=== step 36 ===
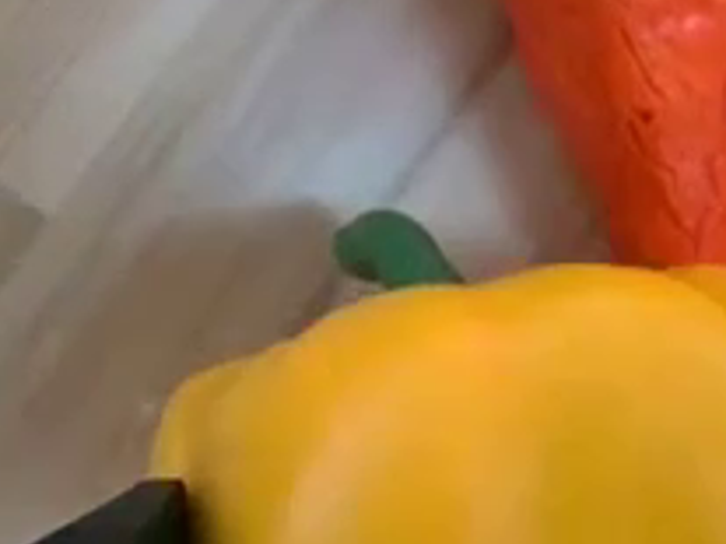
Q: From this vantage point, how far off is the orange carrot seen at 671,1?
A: It's about 0.127m away.
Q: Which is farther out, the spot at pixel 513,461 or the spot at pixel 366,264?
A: The spot at pixel 366,264 is the more distant one.
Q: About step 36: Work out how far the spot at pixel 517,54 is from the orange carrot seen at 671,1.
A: 0.028m
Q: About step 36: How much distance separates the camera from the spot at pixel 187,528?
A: 0.104m, roughly.
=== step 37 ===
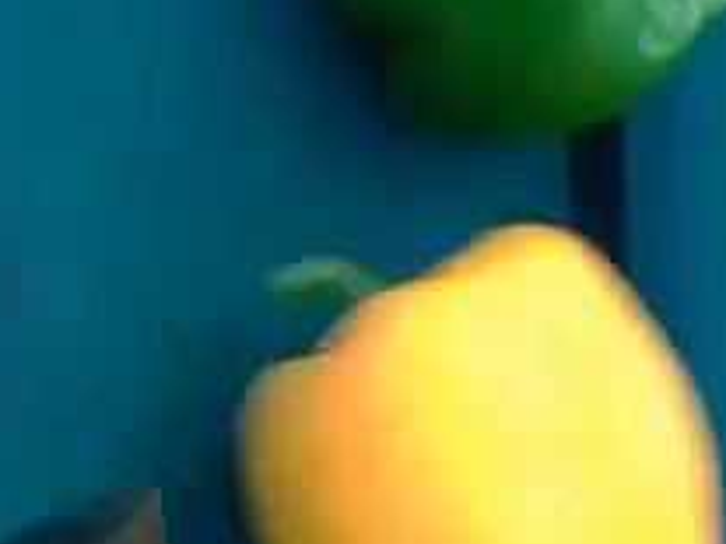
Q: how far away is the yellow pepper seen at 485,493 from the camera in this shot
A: That's 0.171m.
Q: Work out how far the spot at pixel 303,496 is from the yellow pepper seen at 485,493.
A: ~0.029m
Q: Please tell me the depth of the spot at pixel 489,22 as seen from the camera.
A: Roughly 0.212m.
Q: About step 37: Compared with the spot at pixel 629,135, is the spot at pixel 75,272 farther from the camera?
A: No.
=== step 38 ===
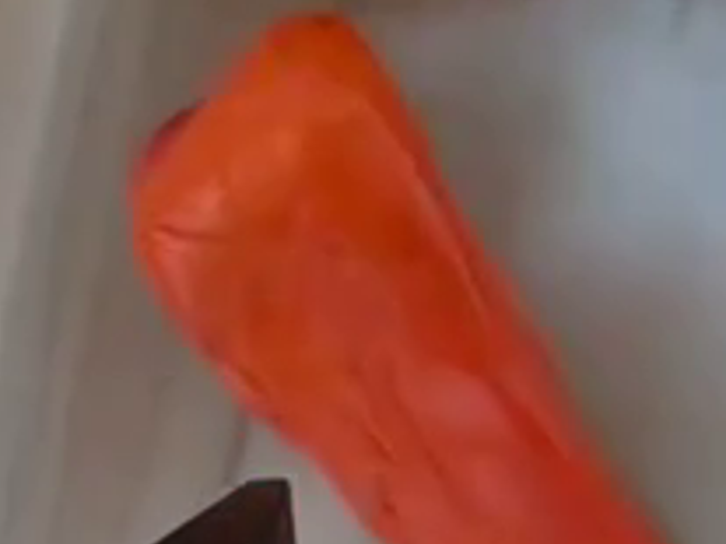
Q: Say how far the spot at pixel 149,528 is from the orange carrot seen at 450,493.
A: Best guess: 0.049m.
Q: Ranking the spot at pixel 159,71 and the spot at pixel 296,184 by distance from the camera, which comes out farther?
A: The spot at pixel 159,71 is the more distant one.
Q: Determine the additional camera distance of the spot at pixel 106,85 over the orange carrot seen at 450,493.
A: The gap is 0.023m.
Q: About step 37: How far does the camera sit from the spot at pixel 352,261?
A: About 0.248m from the camera.
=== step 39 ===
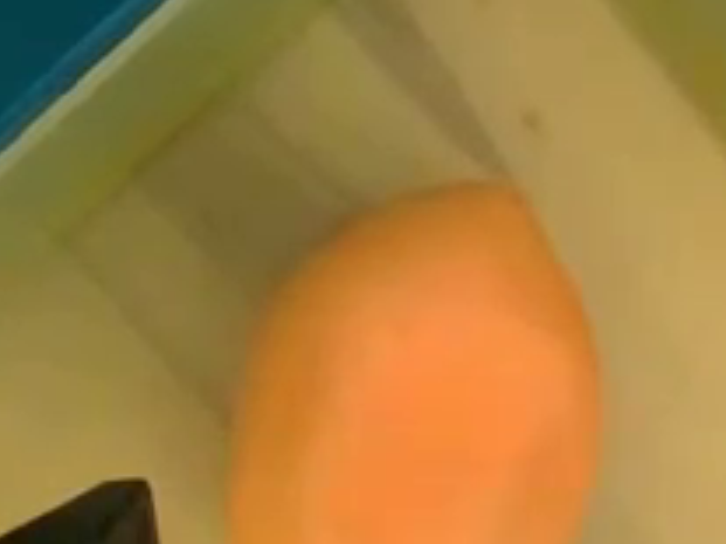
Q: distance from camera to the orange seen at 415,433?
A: Looks like 0.149m.
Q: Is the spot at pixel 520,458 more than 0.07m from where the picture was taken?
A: Yes.
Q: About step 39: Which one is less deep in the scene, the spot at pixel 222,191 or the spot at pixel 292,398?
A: The nearer one is the spot at pixel 292,398.
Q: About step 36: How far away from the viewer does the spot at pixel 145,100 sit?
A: Approximately 0.140m.
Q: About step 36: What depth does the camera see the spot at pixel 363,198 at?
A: Close to 0.149m.
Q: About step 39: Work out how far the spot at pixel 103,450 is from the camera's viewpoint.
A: Close to 0.208m.
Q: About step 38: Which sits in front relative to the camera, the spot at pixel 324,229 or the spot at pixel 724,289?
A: Should be the spot at pixel 324,229.
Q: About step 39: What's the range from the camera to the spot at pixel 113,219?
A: I'd estimate 0.205m.
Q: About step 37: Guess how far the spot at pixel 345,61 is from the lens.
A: I'd estimate 0.258m.
